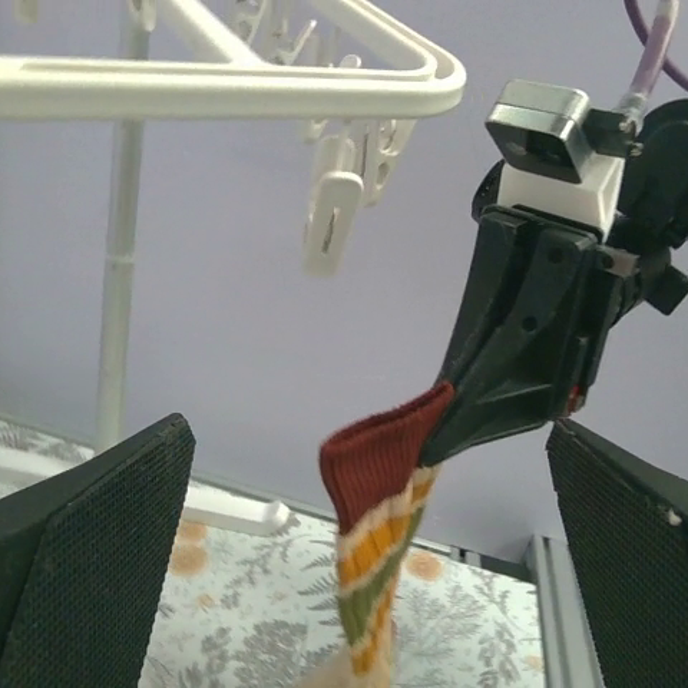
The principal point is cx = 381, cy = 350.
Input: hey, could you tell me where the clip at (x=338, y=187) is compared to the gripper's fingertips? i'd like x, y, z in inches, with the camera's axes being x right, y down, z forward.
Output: (-0.6, -3.2, 3.3)
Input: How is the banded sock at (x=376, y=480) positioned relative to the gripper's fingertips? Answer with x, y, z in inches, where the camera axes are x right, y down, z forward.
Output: (0.0, 1.4, 4.2)
